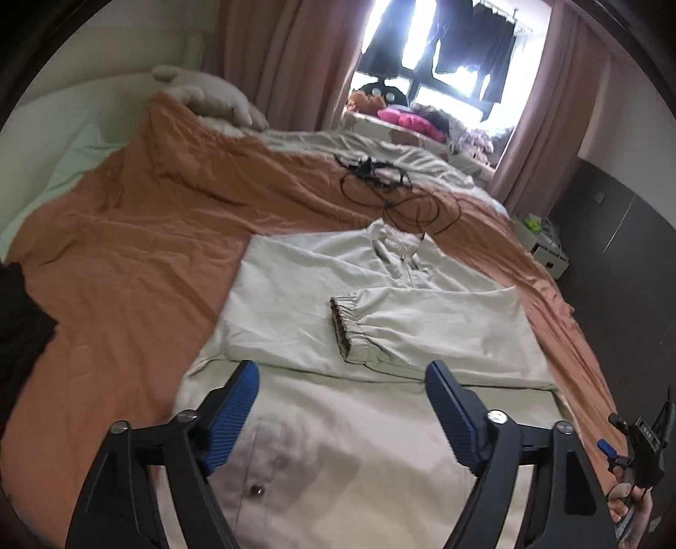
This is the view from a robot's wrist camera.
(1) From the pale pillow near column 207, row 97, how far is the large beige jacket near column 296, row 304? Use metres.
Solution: Roughly 0.82 metres
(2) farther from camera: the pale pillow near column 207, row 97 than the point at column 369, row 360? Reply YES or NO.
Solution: YES
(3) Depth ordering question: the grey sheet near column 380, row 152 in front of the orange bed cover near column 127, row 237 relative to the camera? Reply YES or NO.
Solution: NO
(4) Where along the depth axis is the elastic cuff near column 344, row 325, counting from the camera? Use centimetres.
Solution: Roughly 36 centimetres
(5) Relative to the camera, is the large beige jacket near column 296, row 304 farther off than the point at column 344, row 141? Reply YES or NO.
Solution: NO
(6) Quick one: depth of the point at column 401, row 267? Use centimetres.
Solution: Roughly 56 centimetres
